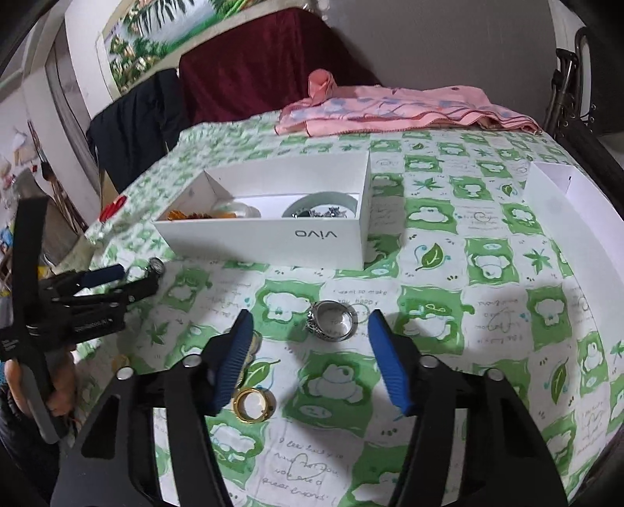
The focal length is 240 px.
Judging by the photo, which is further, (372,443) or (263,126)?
(263,126)

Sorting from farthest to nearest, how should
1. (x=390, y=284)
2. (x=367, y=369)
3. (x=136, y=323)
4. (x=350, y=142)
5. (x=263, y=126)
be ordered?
1. (x=263, y=126)
2. (x=350, y=142)
3. (x=136, y=323)
4. (x=390, y=284)
5. (x=367, y=369)

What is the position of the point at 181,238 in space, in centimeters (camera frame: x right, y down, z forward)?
(-11.4, -1.6, 19.1)

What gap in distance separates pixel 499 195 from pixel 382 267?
0.16 m

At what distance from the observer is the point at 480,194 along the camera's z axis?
0.18 meters

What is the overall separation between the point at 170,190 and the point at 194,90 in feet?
1.46

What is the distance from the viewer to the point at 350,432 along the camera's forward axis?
93 mm

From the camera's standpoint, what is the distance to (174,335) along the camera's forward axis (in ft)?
0.50

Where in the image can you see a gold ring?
(254, 406)

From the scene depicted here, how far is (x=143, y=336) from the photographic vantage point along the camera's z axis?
0.511ft

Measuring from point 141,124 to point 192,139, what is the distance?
1.143 ft

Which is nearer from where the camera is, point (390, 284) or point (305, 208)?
point (390, 284)

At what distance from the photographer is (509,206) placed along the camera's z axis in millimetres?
166

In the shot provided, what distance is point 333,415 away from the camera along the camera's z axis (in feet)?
0.33

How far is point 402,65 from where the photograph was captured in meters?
0.50

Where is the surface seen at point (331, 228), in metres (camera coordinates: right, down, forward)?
(0.013, -0.016, 0.140)

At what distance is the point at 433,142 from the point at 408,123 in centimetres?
6.7

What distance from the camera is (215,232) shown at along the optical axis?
6.73 inches
